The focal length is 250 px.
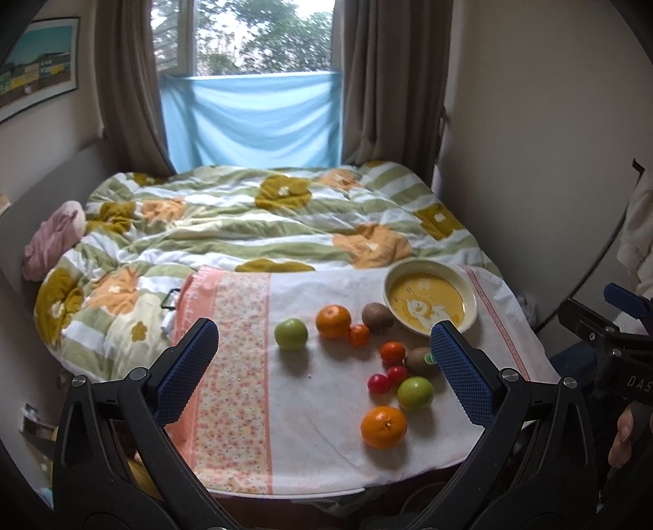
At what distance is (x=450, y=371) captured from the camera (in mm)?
82

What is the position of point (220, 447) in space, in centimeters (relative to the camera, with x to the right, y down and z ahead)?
(-14.4, 27.3, 24.3)

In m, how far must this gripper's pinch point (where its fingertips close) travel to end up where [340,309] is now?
0.279

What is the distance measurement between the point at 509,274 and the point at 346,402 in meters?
1.003

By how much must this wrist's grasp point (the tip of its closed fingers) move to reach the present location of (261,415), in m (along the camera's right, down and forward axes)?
(-0.089, 0.201, 0.161)

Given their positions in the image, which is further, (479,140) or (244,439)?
(479,140)

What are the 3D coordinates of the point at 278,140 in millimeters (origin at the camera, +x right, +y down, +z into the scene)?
(-296, -693, 1467)

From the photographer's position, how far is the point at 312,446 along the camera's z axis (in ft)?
0.853

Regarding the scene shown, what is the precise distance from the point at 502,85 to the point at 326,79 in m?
0.989

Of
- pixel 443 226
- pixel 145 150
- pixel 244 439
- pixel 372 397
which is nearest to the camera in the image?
pixel 244 439

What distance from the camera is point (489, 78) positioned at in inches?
31.57

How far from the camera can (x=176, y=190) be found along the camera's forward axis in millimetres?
1156

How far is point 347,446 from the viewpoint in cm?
26.1

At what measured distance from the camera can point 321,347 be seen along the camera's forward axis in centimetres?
38.9

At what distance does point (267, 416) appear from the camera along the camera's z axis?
11.45 inches

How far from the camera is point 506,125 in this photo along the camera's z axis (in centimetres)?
80.2

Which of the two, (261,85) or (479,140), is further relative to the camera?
(261,85)

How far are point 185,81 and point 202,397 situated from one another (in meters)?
1.639

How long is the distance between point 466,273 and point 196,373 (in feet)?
1.922

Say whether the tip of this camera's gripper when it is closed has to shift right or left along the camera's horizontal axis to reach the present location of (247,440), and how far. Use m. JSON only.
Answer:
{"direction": "left", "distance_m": 0.105}

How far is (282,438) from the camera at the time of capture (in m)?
0.266

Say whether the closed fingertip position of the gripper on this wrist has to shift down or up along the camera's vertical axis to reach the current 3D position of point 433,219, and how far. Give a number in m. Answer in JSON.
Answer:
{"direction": "up", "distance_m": 0.167}

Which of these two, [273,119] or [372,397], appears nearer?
[372,397]

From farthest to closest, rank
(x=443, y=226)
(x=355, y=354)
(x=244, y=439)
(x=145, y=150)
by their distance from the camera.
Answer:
(x=145, y=150) → (x=443, y=226) → (x=355, y=354) → (x=244, y=439)

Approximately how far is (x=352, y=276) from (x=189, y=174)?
4.100ft

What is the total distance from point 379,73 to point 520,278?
1166 millimetres

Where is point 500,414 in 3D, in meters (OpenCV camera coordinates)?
(0.049, 0.046, 0.046)
